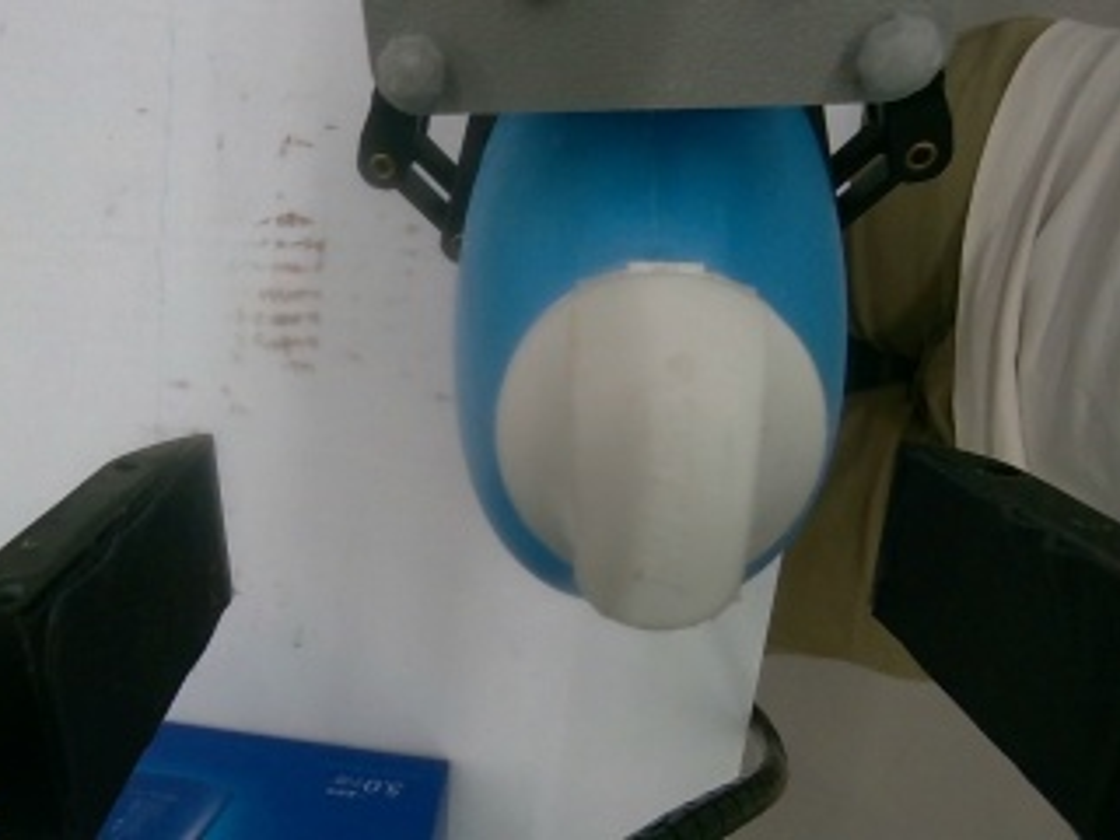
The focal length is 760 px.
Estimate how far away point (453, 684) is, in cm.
37.3
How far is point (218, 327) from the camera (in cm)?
35.7
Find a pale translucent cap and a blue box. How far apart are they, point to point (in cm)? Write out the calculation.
Pale translucent cap: at (659, 400), depth ≈ 6.4 cm
Blue box: at (229, 785), depth ≈ 35.3 cm
Offset across the image ≈ 21.5 cm
Depth offset = 35.3 - 6.4 = 28.9 cm
Total distance = √(offset across the image² + depth offset²) = √(21.5² + 28.9²) = 36.0 cm
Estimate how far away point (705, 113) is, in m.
0.077
